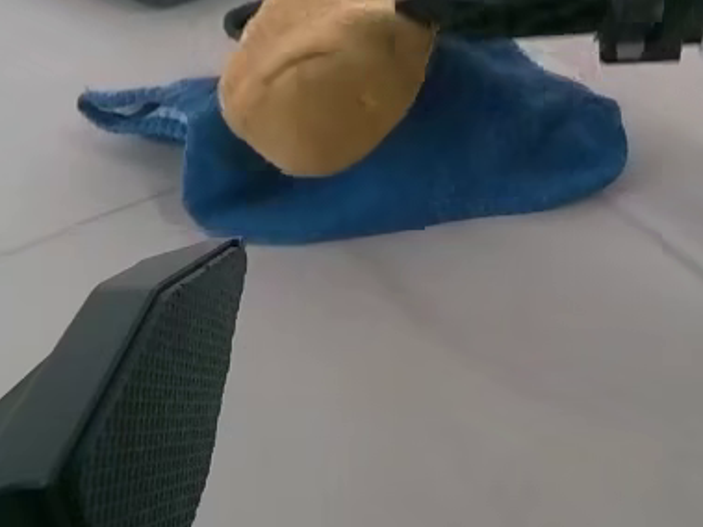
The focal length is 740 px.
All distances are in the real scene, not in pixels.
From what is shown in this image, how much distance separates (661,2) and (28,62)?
1.026 ft

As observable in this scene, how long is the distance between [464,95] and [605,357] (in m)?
0.113

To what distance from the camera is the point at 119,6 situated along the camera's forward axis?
1.448 ft

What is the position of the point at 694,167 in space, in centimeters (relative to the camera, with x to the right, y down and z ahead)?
(14.8, -4.1, 30.2)

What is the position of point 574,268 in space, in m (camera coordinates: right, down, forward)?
(0.079, 0.002, 0.256)

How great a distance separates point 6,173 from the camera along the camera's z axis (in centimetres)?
30.8

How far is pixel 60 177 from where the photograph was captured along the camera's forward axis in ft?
1.005

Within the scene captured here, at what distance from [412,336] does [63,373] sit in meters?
0.171

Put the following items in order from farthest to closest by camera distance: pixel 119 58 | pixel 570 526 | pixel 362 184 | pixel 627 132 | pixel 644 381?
pixel 119 58
pixel 627 132
pixel 362 184
pixel 644 381
pixel 570 526

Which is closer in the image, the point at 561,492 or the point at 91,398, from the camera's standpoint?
the point at 91,398

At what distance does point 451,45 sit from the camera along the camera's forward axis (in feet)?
0.908

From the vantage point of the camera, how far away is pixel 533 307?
24.3 cm

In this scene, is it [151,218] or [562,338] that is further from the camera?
[151,218]

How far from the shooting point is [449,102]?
277 millimetres

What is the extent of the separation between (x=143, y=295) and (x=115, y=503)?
0.021 meters

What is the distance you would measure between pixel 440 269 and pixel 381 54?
78mm

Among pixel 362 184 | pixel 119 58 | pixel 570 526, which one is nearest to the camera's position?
pixel 570 526

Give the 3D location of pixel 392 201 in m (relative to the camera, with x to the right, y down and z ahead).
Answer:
(0.015, -0.023, 0.272)

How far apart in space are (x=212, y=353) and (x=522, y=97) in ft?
0.723

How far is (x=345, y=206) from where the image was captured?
271mm

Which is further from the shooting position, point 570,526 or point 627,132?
point 627,132

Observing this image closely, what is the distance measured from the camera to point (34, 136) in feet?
1.081

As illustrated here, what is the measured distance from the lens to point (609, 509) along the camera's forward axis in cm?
18.7
